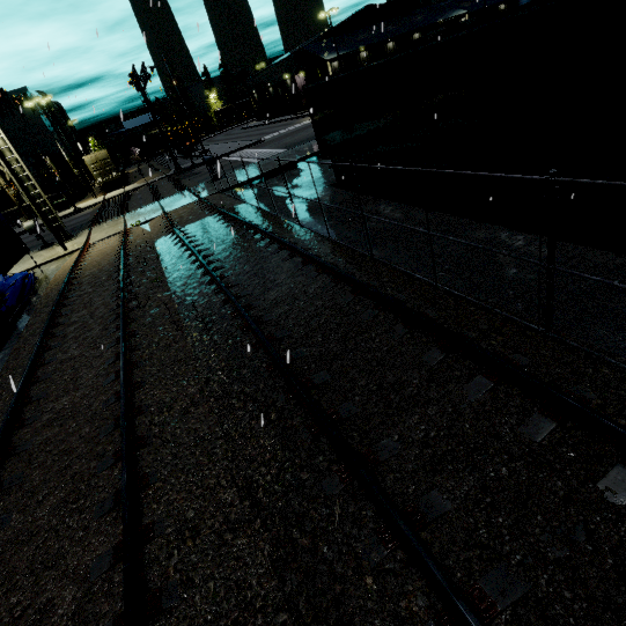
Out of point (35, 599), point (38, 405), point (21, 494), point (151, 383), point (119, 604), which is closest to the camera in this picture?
point (119, 604)

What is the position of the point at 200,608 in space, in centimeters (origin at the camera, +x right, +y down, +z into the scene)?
(-100, 262, 333)

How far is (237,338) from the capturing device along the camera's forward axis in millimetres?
6939

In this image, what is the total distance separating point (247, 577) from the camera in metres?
3.49

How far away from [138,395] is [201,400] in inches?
51.1

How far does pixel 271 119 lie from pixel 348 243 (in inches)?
2677

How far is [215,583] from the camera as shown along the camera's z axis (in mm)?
3484

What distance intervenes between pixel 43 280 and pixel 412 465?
17975 mm

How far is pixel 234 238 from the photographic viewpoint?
486 inches

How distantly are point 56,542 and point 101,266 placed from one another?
1228 cm

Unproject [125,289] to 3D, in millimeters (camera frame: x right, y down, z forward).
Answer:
(-5583, -705, 10987)

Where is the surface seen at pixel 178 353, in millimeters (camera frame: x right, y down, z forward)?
(-2638, 785, 7274)

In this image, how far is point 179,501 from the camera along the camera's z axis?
14.2 ft

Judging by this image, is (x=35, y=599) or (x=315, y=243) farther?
(x=315, y=243)

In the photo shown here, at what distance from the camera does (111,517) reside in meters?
4.39

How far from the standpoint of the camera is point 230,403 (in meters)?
5.62

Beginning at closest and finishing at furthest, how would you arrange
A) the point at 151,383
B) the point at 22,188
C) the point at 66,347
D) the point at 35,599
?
the point at 35,599 → the point at 151,383 → the point at 66,347 → the point at 22,188

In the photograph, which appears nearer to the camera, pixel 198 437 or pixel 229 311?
pixel 198 437

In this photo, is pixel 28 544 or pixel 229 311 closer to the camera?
pixel 28 544

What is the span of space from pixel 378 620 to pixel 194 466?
2754 millimetres

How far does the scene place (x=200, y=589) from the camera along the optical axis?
3.46 meters

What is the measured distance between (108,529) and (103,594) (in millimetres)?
727

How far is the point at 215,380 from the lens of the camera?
6.21m
